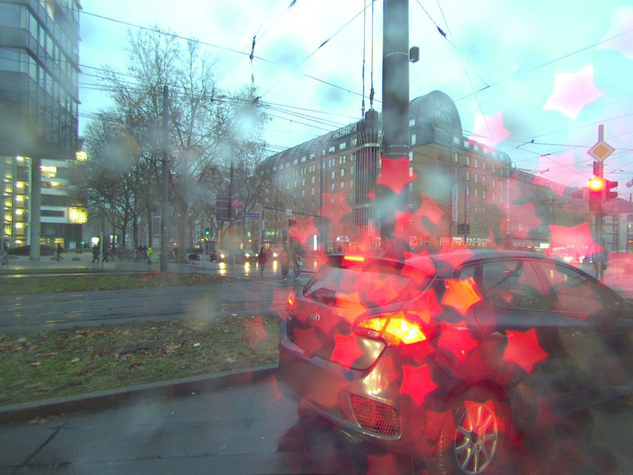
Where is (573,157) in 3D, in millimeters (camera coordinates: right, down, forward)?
(6792, -2026, 10689)

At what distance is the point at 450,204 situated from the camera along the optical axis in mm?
71085

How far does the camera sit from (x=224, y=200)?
126ft

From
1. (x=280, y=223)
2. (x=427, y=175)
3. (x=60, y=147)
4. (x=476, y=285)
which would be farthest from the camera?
(x=427, y=175)

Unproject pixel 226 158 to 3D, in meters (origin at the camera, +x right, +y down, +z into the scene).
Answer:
(-9.31, -7.74, 39.56)

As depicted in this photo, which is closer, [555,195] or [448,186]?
[555,195]

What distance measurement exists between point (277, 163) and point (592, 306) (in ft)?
60.6

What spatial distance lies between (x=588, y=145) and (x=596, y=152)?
11.0 inches

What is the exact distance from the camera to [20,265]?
24846 mm

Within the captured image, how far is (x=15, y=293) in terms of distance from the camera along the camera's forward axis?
11715mm

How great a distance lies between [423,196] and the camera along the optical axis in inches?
2713

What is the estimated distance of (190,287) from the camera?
46.5 feet

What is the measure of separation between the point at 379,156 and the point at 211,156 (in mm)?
34630

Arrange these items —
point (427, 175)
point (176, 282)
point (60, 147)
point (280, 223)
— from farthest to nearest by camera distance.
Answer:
point (427, 175) → point (60, 147) → point (280, 223) → point (176, 282)

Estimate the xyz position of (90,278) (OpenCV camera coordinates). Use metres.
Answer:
(-9.85, 1.70, 16.46)

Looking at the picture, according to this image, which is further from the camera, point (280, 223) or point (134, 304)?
point (280, 223)

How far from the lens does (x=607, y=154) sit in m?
10.3

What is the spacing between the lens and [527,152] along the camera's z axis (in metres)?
11.2

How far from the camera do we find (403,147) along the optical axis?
6.21 meters

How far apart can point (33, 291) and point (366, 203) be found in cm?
1175

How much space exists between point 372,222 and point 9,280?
1557cm

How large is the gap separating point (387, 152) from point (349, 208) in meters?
1.04
